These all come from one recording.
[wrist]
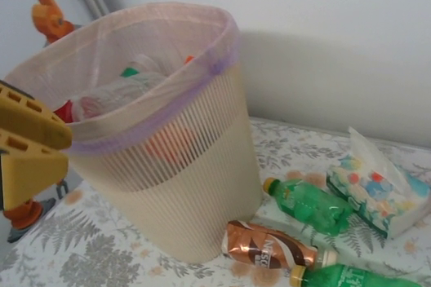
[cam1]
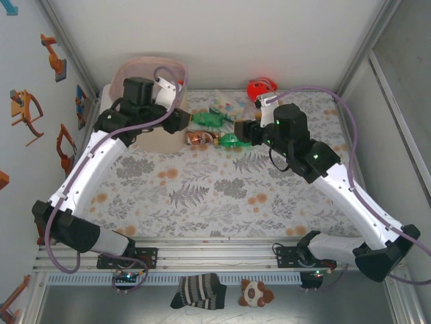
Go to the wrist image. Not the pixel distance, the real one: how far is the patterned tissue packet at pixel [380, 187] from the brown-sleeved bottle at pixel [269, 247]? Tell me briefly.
They're about 0.181 meters apart.
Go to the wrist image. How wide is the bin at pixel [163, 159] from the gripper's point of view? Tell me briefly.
Looks like 0.220 meters.
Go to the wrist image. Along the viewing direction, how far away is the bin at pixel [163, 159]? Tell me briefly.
The bin at pixel [163, 159] sits about 0.340 meters away.
